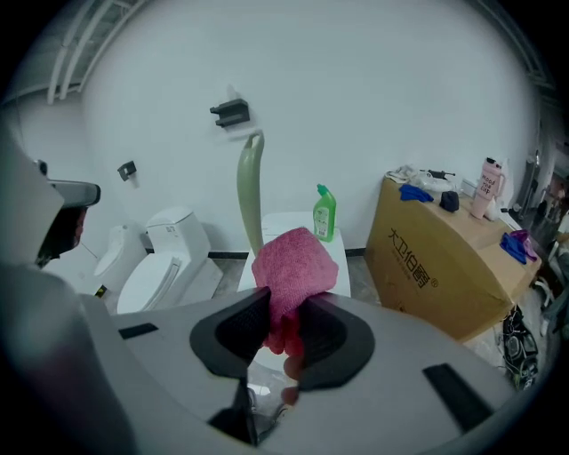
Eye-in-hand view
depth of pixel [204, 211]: 86.3 cm
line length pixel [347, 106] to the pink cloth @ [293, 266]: 74.3 cm
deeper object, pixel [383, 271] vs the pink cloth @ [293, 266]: pixel [383, 271]
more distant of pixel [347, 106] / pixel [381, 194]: pixel [381, 194]
